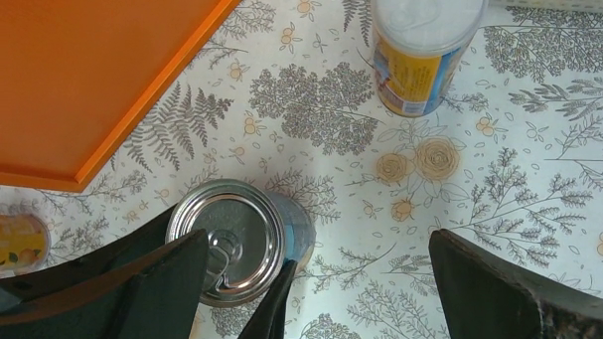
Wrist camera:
Suppose the pale-lidded can at x=259, y=230 is pushed on its right side, camera view. Does it slide toward the translucent white lid at x=429, y=4?
[1] yes [2] no
-> [2] no
With y measured upward from the image's bottom edge, is the y of the translucent white lid at x=429, y=4 less than the y of the pale-lidded can at x=259, y=230?
[1] yes [2] no
-> [2] no
If the pale-lidded can at x=259, y=230 were in the middle of the frame, which direction, right or left, would the camera turn to put the translucent white lid at x=429, y=4 there instead?
[1] left [2] right
-> [2] right
Sorting by position in the frame with the lowest in the image listed first, which of the translucent white lid at x=429, y=4 or the pale-lidded can at x=259, y=230 comes first?
[1] the translucent white lid [2] the pale-lidded can
-> [2] the pale-lidded can
